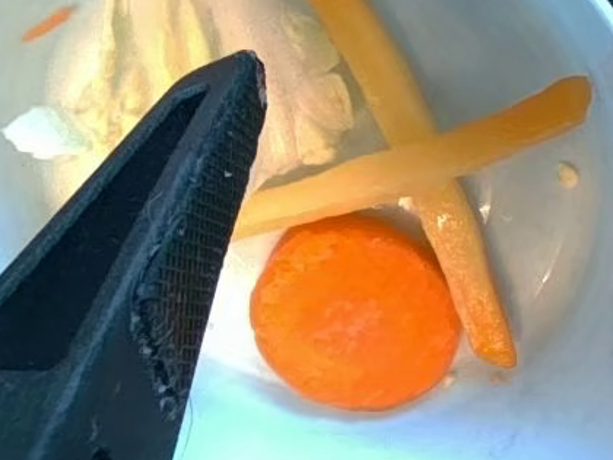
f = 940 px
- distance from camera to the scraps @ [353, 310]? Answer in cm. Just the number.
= 16.7
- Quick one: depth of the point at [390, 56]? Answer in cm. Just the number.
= 15.2
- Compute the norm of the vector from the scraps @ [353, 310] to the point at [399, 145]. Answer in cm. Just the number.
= 3.1
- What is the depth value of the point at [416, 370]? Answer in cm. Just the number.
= 16.9
